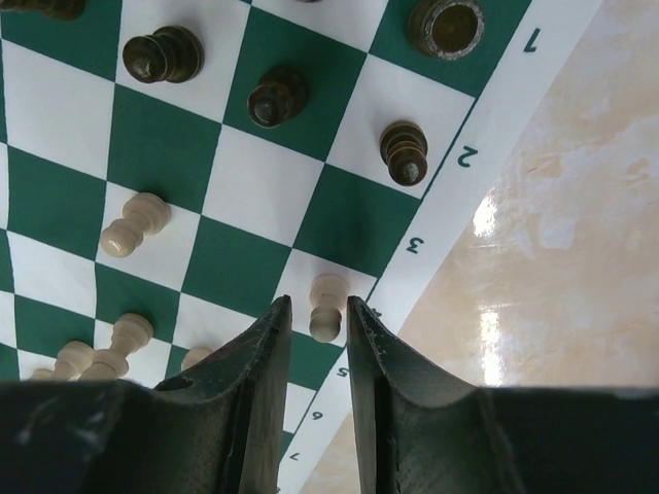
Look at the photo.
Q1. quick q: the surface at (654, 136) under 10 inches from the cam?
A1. Yep.

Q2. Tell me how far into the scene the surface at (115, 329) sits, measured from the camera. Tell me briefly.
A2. Somewhere near 7.0 inches.

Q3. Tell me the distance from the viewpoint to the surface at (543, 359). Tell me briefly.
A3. About 7.0 inches from the camera.

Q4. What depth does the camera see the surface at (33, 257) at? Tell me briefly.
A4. About 6.8 inches.

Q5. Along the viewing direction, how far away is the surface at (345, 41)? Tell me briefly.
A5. Estimated at 4.7 inches.

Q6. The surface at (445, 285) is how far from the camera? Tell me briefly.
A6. The camera is 6.4 inches from the surface at (445, 285).

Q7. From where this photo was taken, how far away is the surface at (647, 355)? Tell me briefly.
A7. The surface at (647, 355) sits about 6.7 inches away.

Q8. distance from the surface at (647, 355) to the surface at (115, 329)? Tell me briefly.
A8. It's about 9.1 inches.

